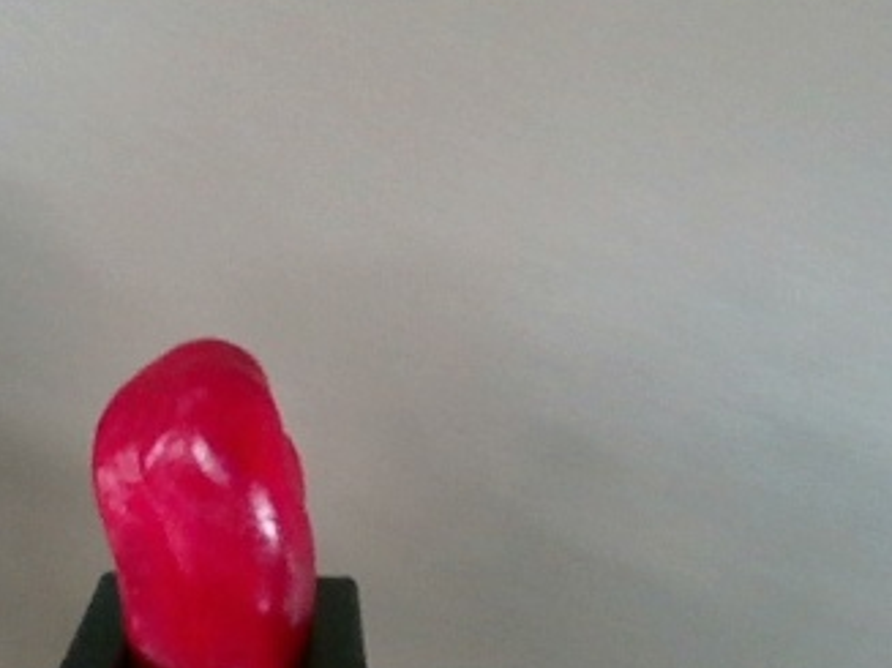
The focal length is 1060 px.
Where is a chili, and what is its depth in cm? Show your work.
Pixel: (203, 486)
Edge pixels: (125, 633), (308, 627)
Size in pixels = √((308 − 125)² + (633 − 627)²) = 183 px
True size ≈ 2.4 cm
Depth = focal length × true size ÷ size in pixels = 1060 × 2.4 ÷ 183 = 13.9 cm
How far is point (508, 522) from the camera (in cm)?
27.5
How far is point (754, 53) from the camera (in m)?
0.26
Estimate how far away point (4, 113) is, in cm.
26.1
